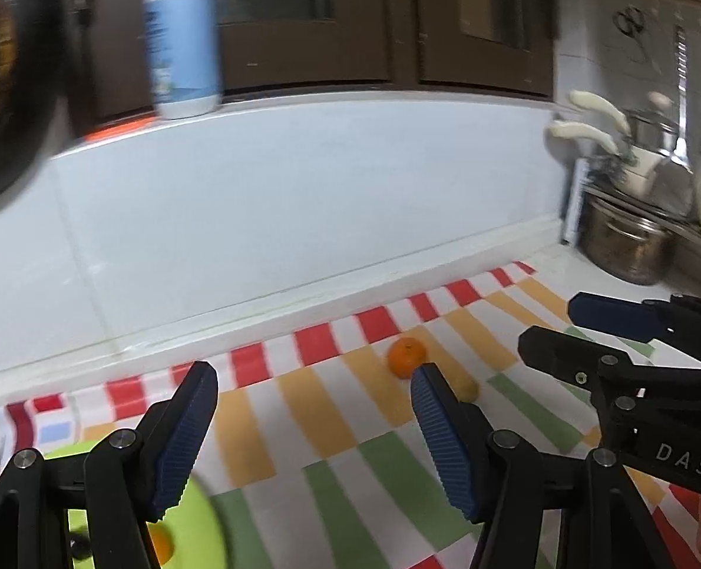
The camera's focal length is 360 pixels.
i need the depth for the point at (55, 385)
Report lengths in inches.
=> Somewhere near 10.5in.
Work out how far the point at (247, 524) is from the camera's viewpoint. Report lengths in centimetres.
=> It's roughly 21.7cm from the lens.
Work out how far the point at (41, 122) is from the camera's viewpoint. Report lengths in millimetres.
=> Its depth is about 175mm.
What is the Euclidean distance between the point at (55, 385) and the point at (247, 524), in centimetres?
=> Around 24.3cm, point to point.
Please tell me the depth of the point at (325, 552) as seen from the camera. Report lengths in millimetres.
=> It's 201mm away.
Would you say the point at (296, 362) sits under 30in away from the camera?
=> yep
